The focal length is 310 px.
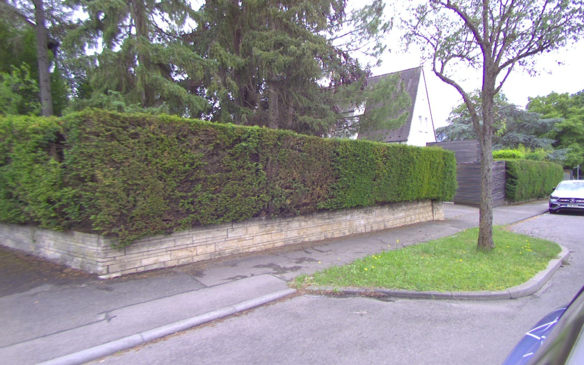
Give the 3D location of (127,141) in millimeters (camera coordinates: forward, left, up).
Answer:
(4245, 2263, 541)

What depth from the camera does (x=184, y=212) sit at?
16.3 ft

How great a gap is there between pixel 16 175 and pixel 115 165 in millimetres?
1876

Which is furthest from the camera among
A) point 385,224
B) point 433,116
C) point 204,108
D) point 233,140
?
point 433,116

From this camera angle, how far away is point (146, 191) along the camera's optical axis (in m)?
4.45

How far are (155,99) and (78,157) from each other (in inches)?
108

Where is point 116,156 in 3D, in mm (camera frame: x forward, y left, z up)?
(4235, 2406, 350)

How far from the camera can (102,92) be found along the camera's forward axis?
6.38 m

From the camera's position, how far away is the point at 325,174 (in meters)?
7.02

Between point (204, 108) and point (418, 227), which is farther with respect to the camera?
point (418, 227)

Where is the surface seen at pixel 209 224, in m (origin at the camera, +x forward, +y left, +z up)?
(5.45, 1.44, -0.71)

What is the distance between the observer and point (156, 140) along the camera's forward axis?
4.48m

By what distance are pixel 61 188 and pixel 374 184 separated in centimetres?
663

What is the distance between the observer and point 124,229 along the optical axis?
435cm

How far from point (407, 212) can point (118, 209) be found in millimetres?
8520

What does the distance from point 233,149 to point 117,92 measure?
3.11 meters

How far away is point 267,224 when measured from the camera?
632cm

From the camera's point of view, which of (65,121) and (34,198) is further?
(34,198)

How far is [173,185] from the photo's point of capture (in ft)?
15.4

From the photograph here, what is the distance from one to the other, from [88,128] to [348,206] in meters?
5.56

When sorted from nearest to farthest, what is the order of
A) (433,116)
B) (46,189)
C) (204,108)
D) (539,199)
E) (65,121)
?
(65,121) → (46,189) → (204,108) → (539,199) → (433,116)

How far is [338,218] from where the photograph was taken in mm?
7867

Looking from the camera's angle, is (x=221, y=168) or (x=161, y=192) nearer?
(x=161, y=192)
